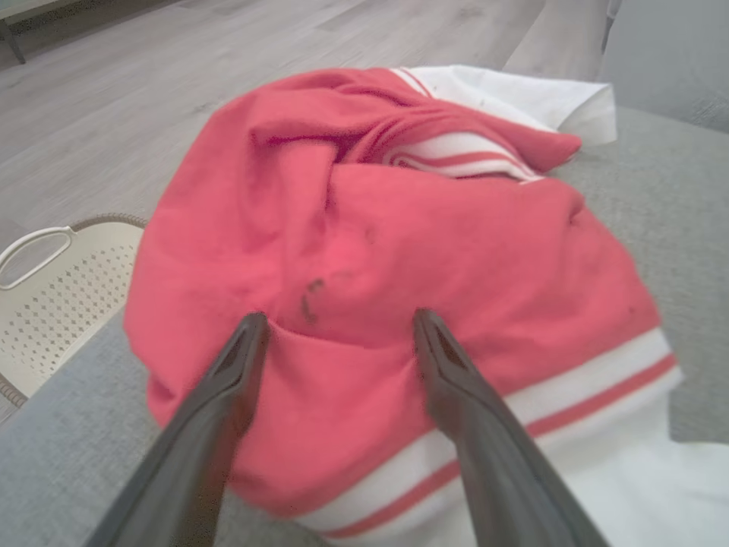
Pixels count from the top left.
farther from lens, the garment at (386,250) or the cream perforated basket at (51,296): the cream perforated basket
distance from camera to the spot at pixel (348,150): 13.7 cm
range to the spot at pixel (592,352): 9.0 cm
